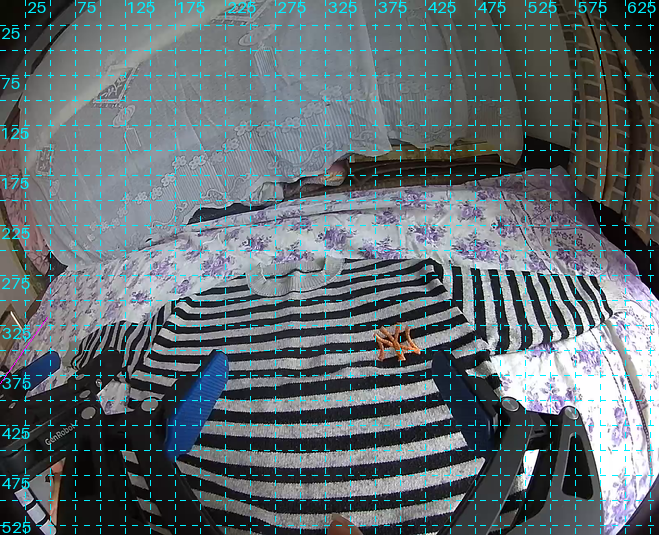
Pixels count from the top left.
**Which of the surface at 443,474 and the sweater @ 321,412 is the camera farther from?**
The sweater @ 321,412 is the more distant one.

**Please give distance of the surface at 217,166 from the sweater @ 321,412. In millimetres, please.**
It comes to 636 mm.

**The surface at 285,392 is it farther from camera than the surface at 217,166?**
no

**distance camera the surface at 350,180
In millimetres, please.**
The surface at 350,180 sits about 629 mm away.

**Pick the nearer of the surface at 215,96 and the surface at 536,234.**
the surface at 536,234

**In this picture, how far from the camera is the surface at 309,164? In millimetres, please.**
Maybe 565 mm.

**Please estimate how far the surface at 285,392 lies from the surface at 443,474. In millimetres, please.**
It comes to 158 mm.

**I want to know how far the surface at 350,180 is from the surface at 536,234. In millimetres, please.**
It comes to 467 mm.

